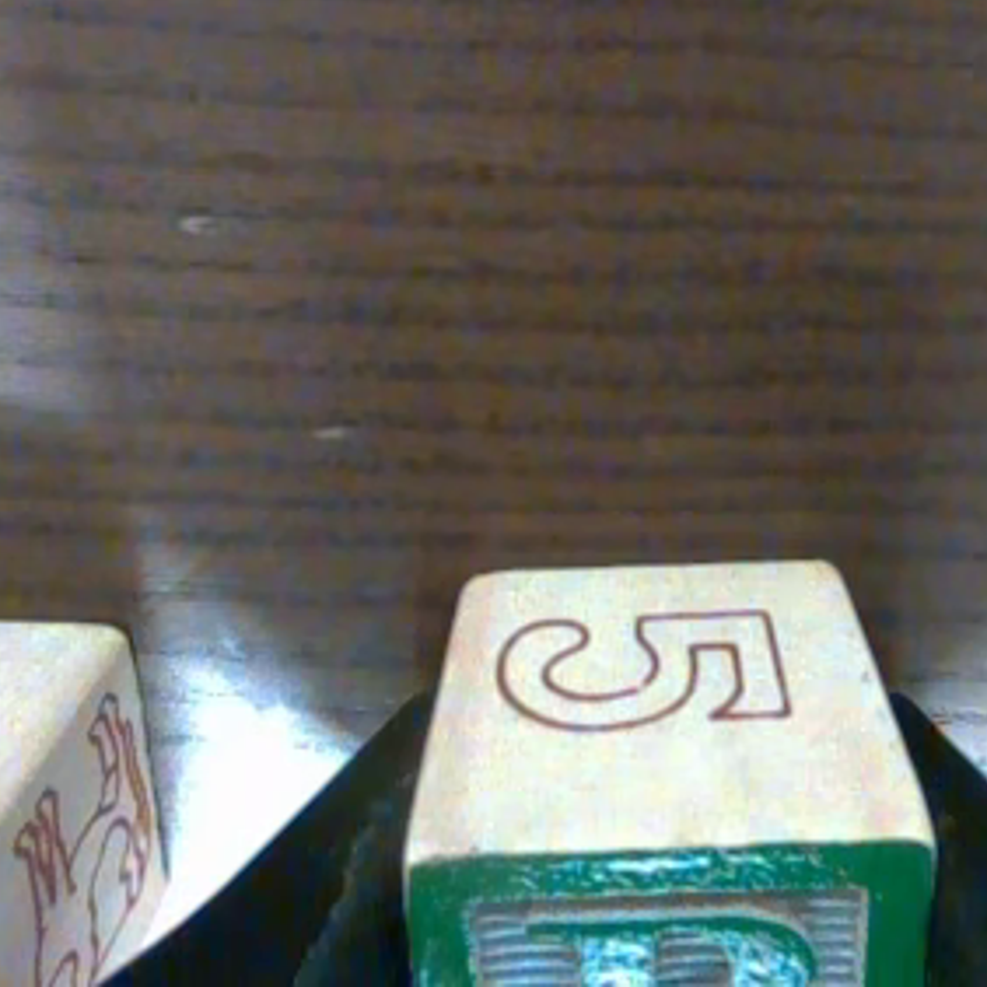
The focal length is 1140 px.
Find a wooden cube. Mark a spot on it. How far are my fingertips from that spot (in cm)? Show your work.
Where the fingertips would meet: pixel (634, 761), depth ≈ 9.5 cm
Wooden cube: pixel (673, 827), depth ≈ 6.4 cm
Ahead = object depth - fingertip depth = 6.4 - 9.5 = -3.1 cm
Right of the fingertips ≈ 0.3 cm
Down from the fingertips ≈ -0.7 cm
Straight-line distance = √(ahead² + right² + down²) = √((-3.1)² + 0.3² + (-0.7)²) = 3.2 cm
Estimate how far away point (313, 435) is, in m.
0.085
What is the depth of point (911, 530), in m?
0.089
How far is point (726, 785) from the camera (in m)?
0.067
